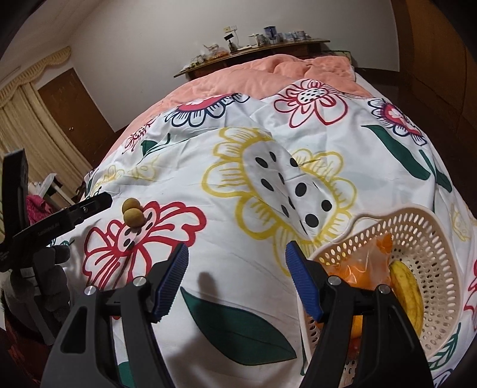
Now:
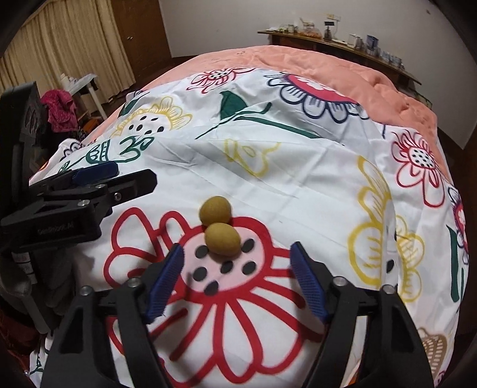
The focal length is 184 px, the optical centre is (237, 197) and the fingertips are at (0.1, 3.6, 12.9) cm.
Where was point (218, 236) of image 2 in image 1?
[128, 215]
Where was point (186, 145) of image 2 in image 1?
[114, 184]
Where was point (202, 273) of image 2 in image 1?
[128, 241]
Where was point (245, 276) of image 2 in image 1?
[147, 230]
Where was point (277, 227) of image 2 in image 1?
[161, 197]
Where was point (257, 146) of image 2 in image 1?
[147, 162]
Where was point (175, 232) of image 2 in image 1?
[115, 229]
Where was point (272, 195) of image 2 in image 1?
[161, 184]
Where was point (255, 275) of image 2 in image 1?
[151, 227]
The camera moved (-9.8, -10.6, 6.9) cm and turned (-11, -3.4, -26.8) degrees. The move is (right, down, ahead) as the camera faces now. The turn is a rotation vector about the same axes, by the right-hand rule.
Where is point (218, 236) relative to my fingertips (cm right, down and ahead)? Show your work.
Same point in image 1: (128, 215)
Lens distortion: noticeable, but triangulation still works here
With the camera's turn undone = (128, 215) rotated by (11, 3.4, 26.8) degrees = (151, 132)
Shift in y = 132 − 236 = -104 px
Pixels from centre = 132 − 197 = -65 px
Depth = (focal length × move down − pixels from centre × move ahead) ÷ shift = (184 × (-10.6) − (-65) × 6.9) ÷ (-104) = (-1950.4 − (-448.5)) ÷ (-104) = -1501.9 ÷ (-104) = 14.4 cm
Right of the camera = (x − centre x) × depth ÷ focal length = (218 − 237) × 14.4 ÷ 184 = -1.5 cm
Down from the camera = (y − centre y) × depth ÷ focal length = (236 − 197) × 14.4 ÷ 184 = 3.1 cm
Offset = (right, down, depth) − fingertips = (-1.5, 3.1, 14.4) − (0.1, 3.6, 12.9) = (-1.6, -0.5, 1.5) cm
Would the fingertips close on that exact spot? no
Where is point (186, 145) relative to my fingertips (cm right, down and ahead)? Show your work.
Same point in image 1: (114, 184)
Lens distortion: too large to triangulate
Depth ≈ 19.6 cm
Right of the camera ≈ -5.7 cm
Down from the camera ≈ -5.8 cm
Offset = (right, down, depth) − fingertips = (-5.7, -5.8, 19.6) − (0.1, 3.6, 12.9) = (-5.8, -9.4, 6.7) cm
Would the fingertips close on that exact spot? no
